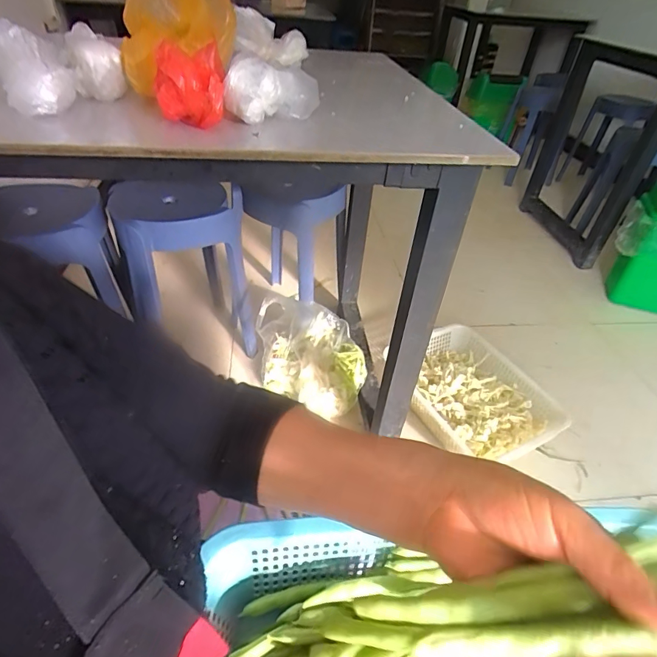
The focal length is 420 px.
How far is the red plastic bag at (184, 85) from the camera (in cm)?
43.1
